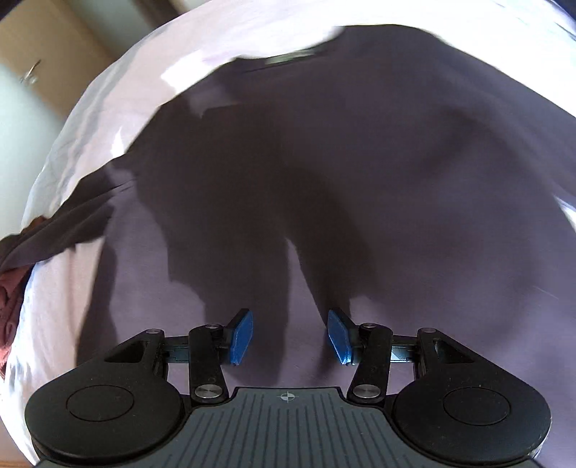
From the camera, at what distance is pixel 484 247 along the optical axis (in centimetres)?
12.1

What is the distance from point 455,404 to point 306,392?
0.038 metres

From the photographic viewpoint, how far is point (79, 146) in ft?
1.494

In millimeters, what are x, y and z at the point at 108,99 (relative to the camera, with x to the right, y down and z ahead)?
(-444, -389, 495)

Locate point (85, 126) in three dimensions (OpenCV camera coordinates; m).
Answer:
(-0.502, -0.319, 0.490)

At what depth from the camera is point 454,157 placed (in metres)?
0.155

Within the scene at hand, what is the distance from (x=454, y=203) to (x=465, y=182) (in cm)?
2.1

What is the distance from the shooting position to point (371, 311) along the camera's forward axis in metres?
0.132

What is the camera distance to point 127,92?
459 millimetres

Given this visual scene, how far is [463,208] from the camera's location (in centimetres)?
14.6

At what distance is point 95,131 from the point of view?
445 millimetres

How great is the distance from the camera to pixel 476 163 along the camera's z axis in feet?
0.492

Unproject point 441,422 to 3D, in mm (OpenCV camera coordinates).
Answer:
(36, 39, 44)

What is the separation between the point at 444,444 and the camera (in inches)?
1.48
